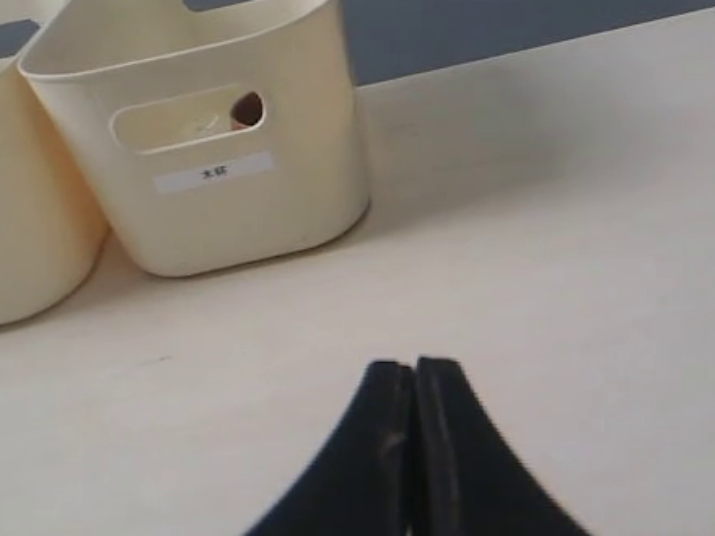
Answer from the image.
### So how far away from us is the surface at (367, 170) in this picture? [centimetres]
51.1 cm.

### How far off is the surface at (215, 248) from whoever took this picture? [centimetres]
48.4 cm.

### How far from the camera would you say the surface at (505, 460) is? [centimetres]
8.9 cm.

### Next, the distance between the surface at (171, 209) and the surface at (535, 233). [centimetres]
20.8 cm.

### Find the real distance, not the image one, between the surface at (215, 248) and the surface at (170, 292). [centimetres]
3.9 cm.

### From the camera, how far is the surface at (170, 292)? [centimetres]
49.3 cm.

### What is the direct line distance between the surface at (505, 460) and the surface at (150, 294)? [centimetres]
43.1 cm.

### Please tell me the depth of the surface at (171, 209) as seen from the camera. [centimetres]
46.6 cm.

